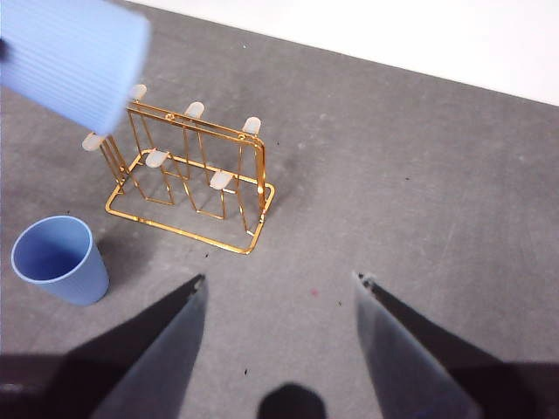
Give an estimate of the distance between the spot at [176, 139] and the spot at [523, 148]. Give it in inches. About 23.7 inches.
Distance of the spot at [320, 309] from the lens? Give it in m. Estimated at 0.518 meters.
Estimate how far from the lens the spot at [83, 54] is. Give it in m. That's 0.181 meters.
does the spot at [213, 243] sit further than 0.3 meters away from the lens Yep.
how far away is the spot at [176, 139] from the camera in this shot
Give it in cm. 66.0 centimeters, roughly.
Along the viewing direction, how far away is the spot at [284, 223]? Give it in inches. About 23.0 inches.
